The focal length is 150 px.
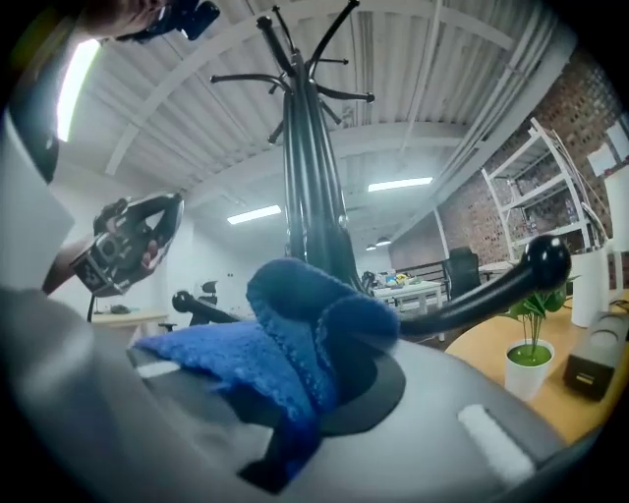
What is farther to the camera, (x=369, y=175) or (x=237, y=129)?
(x=369, y=175)

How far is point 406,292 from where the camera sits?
64.04 inches

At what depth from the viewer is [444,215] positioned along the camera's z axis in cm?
298.1

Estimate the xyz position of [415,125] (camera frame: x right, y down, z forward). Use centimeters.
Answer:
(144.1, -182.1, 157.8)

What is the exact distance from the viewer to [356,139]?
1726mm

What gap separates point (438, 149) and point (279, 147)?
2.870 meters

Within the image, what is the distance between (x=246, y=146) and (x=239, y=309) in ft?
13.704

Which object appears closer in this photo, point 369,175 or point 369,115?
point 369,115

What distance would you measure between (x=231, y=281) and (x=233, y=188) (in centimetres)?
277.0

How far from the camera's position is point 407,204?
411.4 centimetres

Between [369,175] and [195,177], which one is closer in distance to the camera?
[195,177]

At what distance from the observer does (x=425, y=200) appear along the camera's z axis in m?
3.637

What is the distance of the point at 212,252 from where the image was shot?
3371 millimetres

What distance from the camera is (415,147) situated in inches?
80.40

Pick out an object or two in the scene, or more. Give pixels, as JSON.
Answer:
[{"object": "pole", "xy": [310, 196]}, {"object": "cloth", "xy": [295, 339]}]

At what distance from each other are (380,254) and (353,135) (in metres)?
5.480

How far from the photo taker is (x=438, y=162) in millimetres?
2343

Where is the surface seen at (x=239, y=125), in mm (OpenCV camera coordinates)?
(-1035, -1621, 1487)
